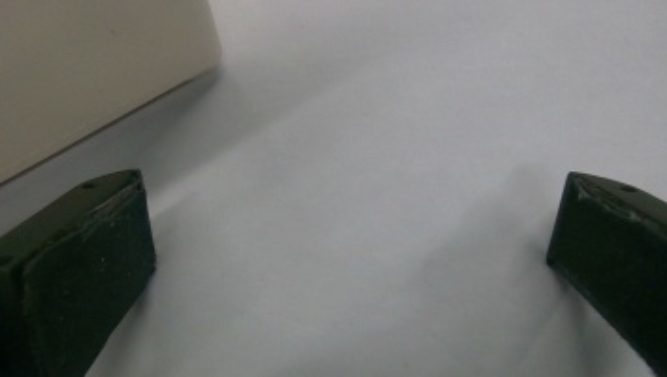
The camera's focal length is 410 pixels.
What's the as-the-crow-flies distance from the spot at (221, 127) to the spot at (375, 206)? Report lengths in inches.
1.8

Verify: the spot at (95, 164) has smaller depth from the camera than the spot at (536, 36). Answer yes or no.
yes

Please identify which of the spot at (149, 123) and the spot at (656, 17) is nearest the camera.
spot at (149, 123)

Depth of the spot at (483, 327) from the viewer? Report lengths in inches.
3.6

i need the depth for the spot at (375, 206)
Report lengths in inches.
4.0

